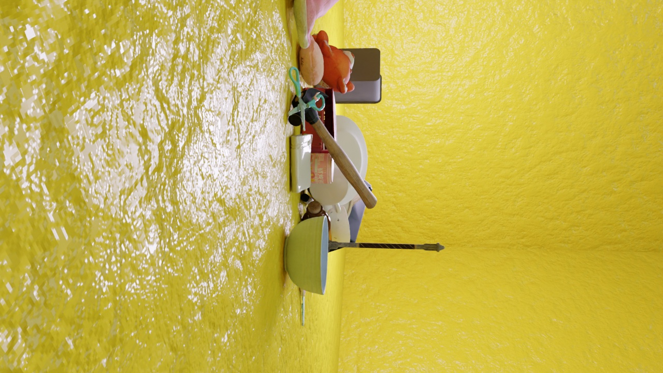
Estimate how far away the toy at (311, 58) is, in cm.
103.6
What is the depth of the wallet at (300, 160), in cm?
95.9
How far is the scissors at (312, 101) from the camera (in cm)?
89.7
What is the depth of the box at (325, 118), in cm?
113.2
